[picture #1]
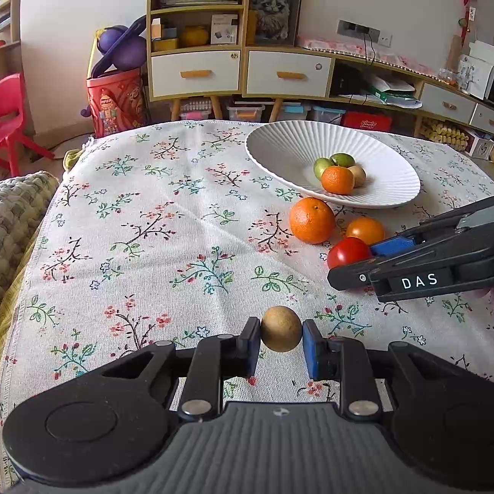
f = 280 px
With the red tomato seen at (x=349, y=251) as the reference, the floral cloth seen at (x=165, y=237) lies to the left in the picture.
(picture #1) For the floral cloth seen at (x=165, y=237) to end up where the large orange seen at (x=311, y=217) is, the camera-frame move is 5.0 inches to the right, 0.6 inches up and 0.0 inches forward.
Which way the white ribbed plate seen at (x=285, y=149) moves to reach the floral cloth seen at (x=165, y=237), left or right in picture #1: left.
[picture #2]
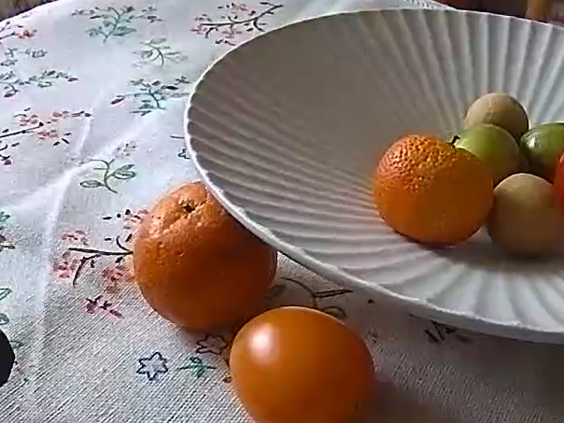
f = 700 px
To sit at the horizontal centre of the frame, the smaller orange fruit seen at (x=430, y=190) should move left.
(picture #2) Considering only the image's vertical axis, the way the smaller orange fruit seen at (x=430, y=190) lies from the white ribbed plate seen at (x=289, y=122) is down.
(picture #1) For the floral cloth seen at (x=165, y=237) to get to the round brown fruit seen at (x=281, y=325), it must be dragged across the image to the right.
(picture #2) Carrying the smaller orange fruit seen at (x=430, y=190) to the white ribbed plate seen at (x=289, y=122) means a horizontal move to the left in the frame.
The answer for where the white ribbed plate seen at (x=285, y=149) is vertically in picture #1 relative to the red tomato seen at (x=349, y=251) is up.
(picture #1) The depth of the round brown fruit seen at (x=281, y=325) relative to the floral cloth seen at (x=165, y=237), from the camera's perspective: closer.
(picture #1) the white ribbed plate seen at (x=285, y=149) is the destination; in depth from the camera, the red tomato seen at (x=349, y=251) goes farther
